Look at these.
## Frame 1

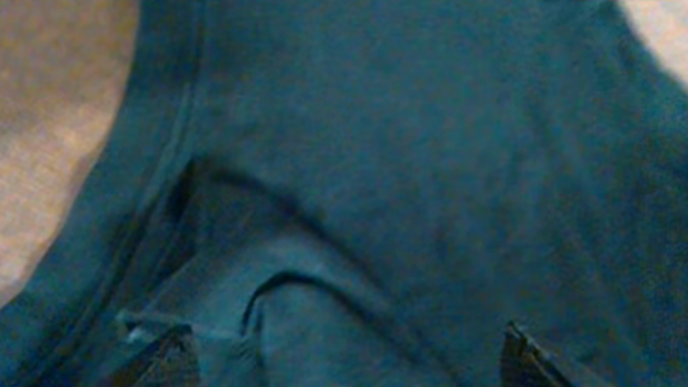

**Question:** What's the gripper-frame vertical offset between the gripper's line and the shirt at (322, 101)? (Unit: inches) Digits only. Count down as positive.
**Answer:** -0.6

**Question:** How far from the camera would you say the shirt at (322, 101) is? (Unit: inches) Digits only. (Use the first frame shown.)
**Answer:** 7.5

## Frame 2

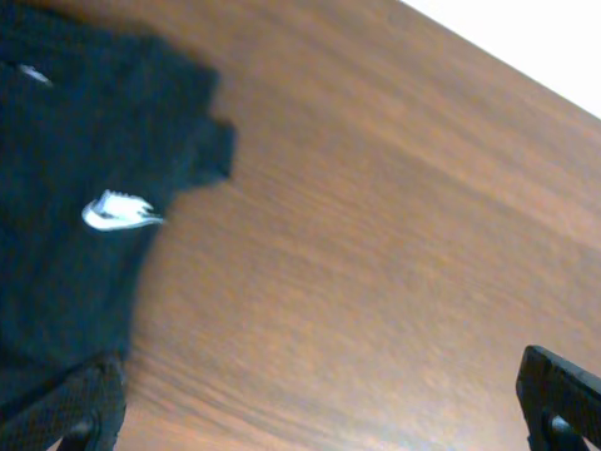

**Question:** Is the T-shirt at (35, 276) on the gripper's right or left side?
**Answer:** left

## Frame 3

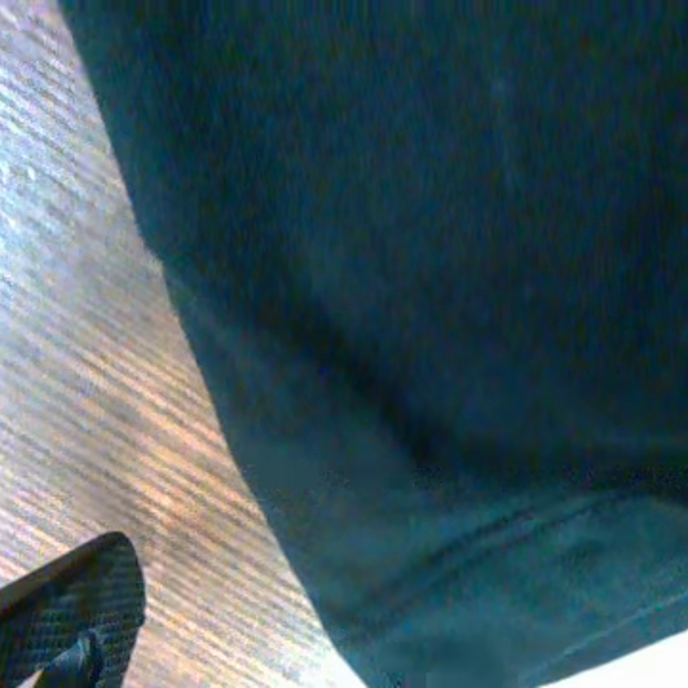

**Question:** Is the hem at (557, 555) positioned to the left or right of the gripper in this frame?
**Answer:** right

